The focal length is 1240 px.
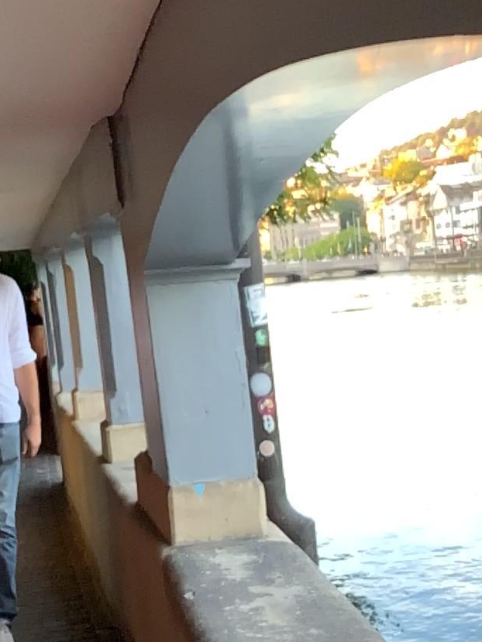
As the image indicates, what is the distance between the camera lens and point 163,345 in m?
3.87

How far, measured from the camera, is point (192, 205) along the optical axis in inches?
117

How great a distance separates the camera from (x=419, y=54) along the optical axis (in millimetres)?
866

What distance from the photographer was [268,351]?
13.7 ft

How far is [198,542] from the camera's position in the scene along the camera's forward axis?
377 cm

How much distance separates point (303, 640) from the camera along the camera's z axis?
2.78m

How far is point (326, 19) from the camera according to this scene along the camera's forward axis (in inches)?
44.0

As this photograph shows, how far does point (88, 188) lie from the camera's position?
440cm

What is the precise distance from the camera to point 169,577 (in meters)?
3.42
